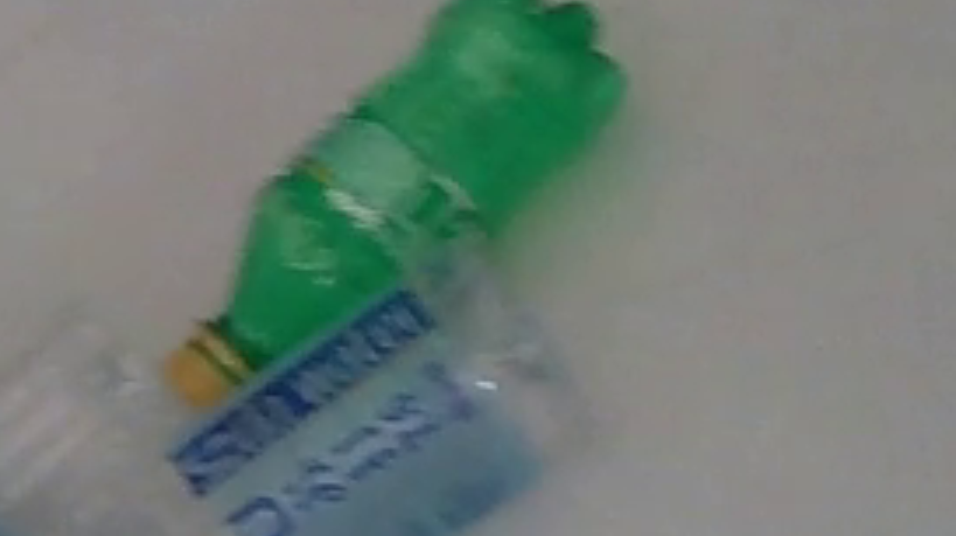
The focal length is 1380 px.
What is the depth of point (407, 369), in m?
0.343
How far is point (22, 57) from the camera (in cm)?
55.9
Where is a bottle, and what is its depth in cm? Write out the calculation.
Pixel: (439, 152)
Endpoints: (189, 402), (587, 4)
Apparent size = sqrt((587 - 189)**2 + (402 - 4)**2) = 563 px
Real size ~ 16.1 cm
Depth = focal length * real size / apparent size = 1380 * 16.1 / 563 = 39.5 cm
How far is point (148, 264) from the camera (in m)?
0.472
